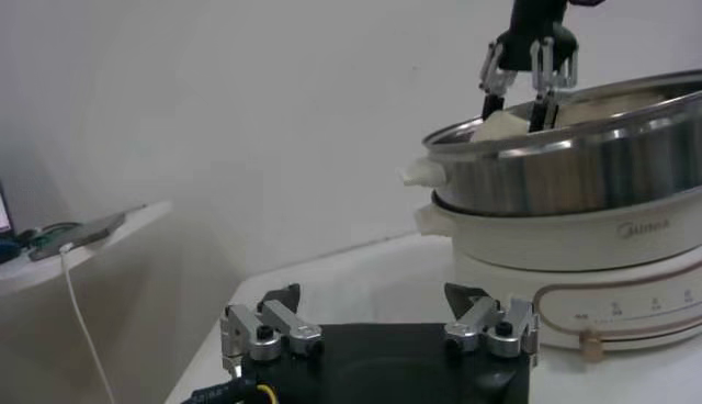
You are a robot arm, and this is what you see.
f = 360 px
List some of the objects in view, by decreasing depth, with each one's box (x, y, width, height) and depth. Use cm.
- laptop: [0, 183, 14, 56], 64.7 cm
- gray smartphone: [29, 212, 97, 49], 45.0 cm
- white electric cooker: [404, 71, 298, 289], 29.1 cm
- stainless steel steamer pot: [423, 70, 279, 147], 26.5 cm

